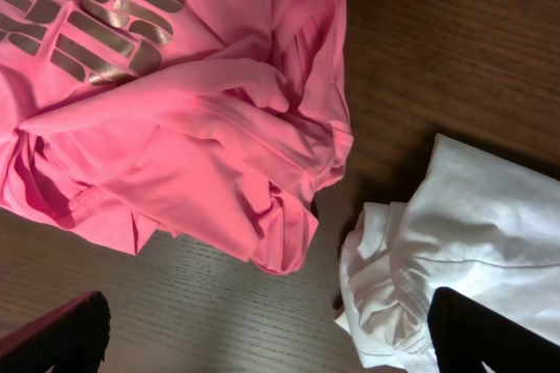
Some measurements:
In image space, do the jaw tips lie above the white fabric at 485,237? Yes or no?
no
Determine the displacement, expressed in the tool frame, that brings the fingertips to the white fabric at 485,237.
155mm to the right, 60mm down, 121mm forward
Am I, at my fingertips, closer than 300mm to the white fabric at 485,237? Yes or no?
yes
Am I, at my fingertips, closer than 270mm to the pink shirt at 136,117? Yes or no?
yes
